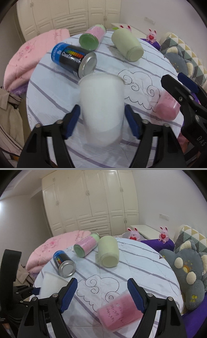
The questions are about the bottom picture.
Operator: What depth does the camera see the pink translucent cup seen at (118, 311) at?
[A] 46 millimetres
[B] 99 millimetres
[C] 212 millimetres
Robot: B
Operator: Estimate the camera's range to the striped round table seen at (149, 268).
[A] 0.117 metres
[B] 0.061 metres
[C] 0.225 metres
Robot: C
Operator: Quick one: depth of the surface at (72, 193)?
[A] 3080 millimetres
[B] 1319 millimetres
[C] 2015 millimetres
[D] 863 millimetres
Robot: B
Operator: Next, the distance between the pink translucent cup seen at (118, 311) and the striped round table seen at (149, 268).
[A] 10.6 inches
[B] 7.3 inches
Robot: B
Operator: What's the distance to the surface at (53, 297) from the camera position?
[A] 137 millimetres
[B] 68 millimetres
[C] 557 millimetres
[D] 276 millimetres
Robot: B
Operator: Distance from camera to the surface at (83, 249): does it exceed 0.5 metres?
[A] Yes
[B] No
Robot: B
